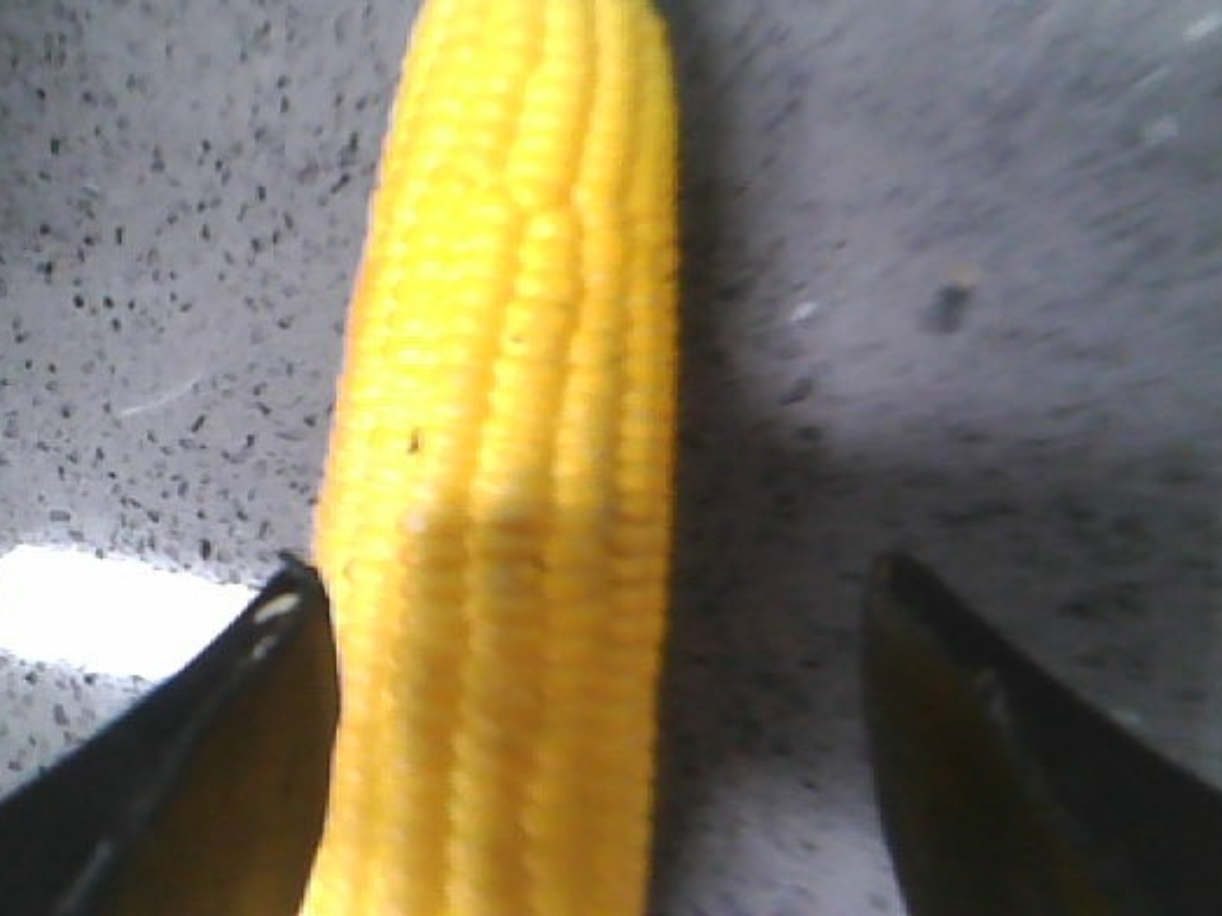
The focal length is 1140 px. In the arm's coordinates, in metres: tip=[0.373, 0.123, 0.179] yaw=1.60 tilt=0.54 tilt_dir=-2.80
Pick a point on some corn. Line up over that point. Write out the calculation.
Corn: at (494, 519)
Spot straight below the gripper: (638, 615)
Error right in the picture: about -0.016 m
Error up in the picture: about 0.011 m
Picture right, in the arm's axes = (cos(yaw), sin(yaw)) = (cos(1.60), sin(1.60)) = (-0.029, 1.000)
Picture up, in the arm's axes = (-sin(yaw), cos(yaw)) = (-1.000, -0.029)
Move = error right * picture right + error up * picture up = -0.016 * (-0.029, 1.000) + 0.011 * (-1.000, -0.029) = (-0.011, -0.016) m
Goal = tip + move = (0.373, 0.123) + (-0.011, -0.016) = (0.362, 0.107) m
Distance to move = sqrt((-0.011)^2 + (-0.016)^2) = 0.019 m
Lined up to begin with (within 0.02 m)? 0.019 < 0.02, so yes
